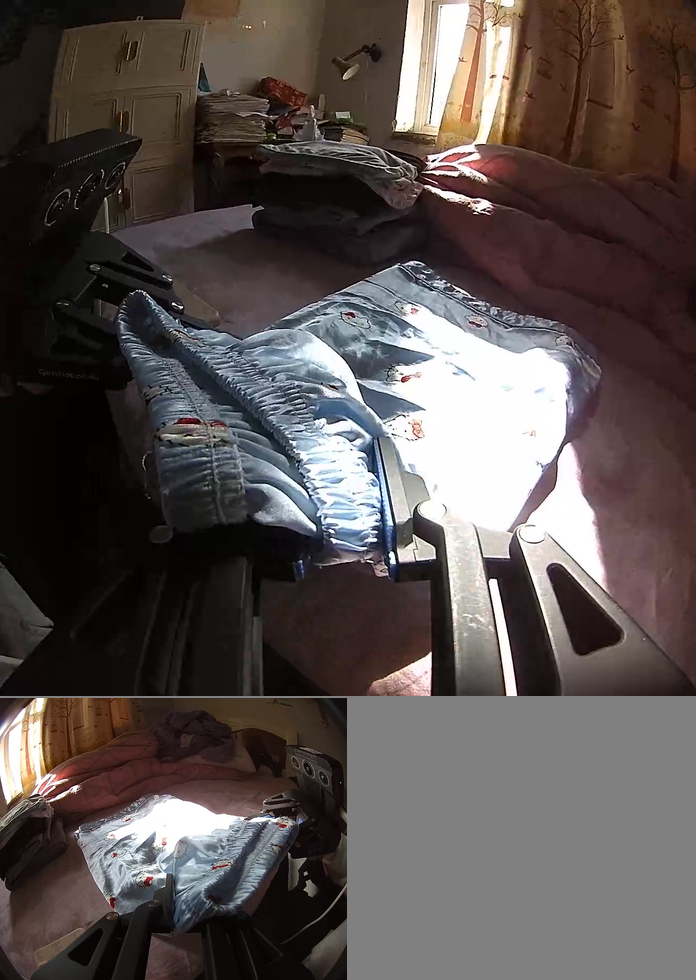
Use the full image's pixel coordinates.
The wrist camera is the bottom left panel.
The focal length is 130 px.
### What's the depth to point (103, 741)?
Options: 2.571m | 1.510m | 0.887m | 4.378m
0.887m

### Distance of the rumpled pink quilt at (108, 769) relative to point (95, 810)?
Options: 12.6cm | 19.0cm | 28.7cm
19.0cm

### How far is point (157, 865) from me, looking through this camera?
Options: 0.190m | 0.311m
0.190m

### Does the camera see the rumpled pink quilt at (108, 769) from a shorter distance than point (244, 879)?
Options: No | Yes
No

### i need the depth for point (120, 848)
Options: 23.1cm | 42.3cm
23.1cm

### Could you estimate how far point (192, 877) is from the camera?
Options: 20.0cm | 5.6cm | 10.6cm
10.6cm

